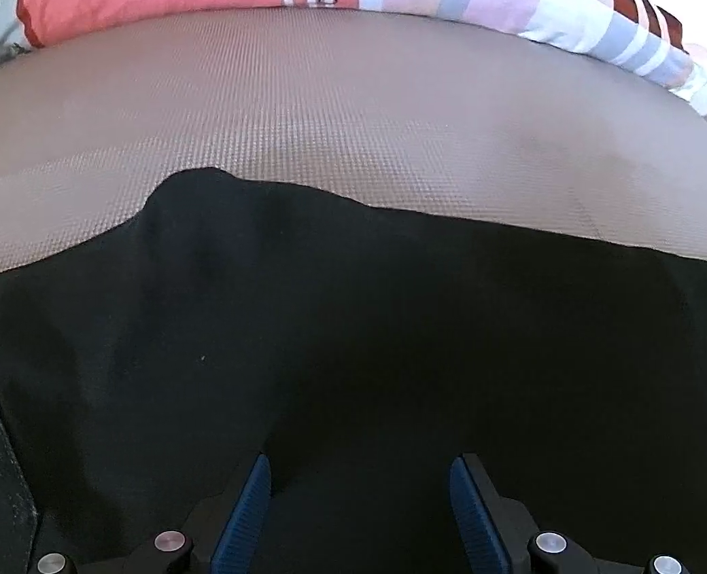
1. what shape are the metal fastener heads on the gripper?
They look round, like small flat discs.
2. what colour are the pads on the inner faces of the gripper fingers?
dark blue
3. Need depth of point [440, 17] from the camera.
It's 15.2 inches away.
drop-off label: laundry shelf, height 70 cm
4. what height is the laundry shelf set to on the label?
70 cm
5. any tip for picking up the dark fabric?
pinch a raised fold and lift gently
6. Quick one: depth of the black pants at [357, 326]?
I'd say 5.8 inches.
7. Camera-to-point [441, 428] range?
I'd say 5.1 inches.
